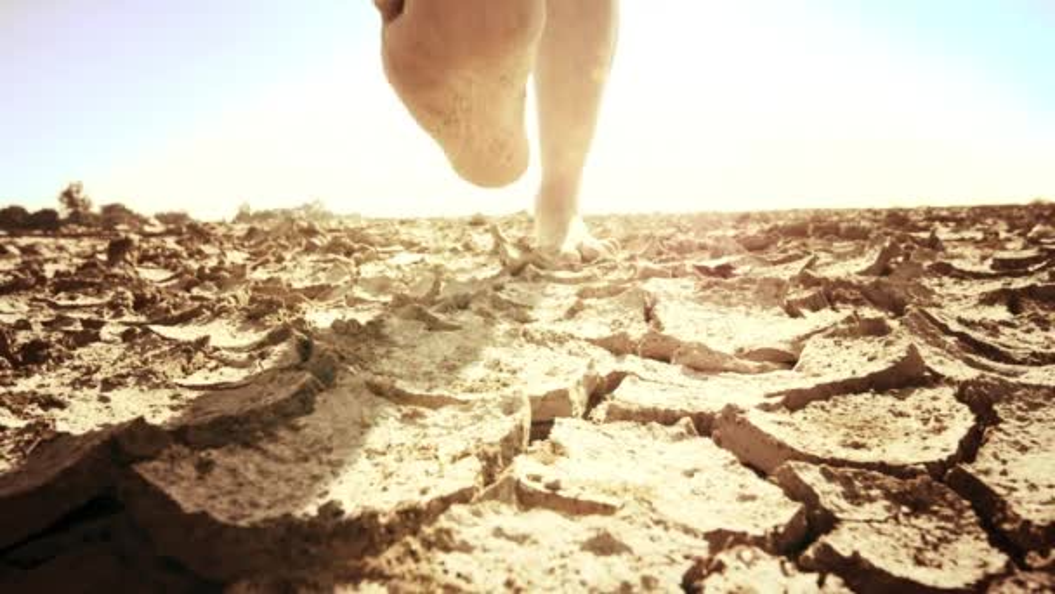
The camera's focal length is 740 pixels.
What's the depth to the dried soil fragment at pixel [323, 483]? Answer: Its depth is about 0.209 m.
